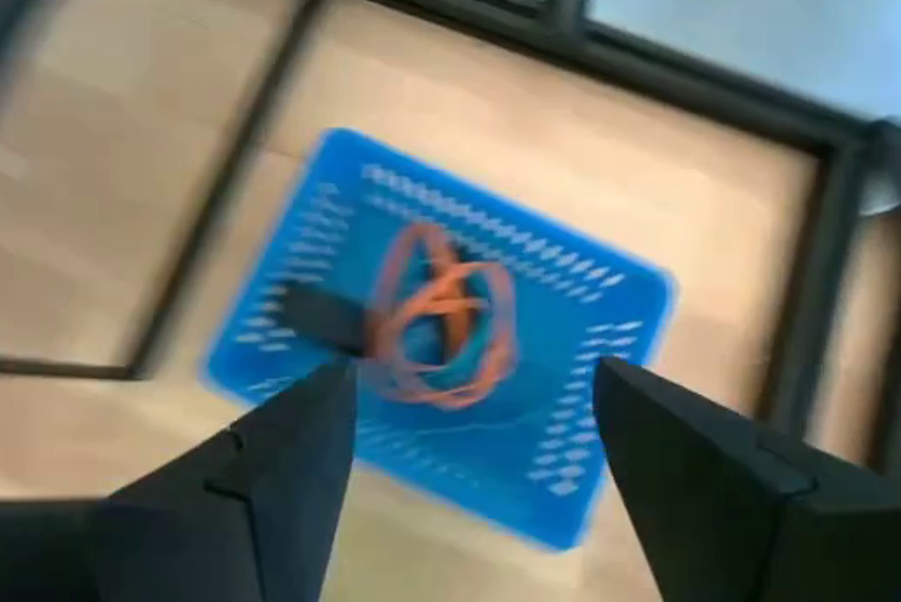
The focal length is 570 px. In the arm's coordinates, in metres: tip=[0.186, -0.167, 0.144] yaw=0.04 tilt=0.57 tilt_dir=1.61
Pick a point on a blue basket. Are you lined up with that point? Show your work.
Blue basket: at (504, 456)
Where the gripper would land: (453, 395)
Error right in the image ≈ 0.024 m
Error up in the image ≈ -0.026 m
Image right, in the arm's axes = (cos(yaw), sin(yaw)) = (cos(0.04), sin(0.04)) = (0.999, 0.040)
Image up, in the arm's axes = (-sin(yaw), cos(yaw)) = (-0.040, 0.999)
Move = error right × image right + error up × image up = 0.024 × (0.999, 0.040) + (-0.026) × (-0.040, 0.999) = (0.025, -0.025) m
Target = tip + move = (0.186, -0.167) + (0.025, -0.025) = (0.211, -0.192) m
Length of the move = √(0.025² + (-0.025)²) = 0.035 m
Lined up (within 0.02 m)? 0.035 ≥ 0.02, so no
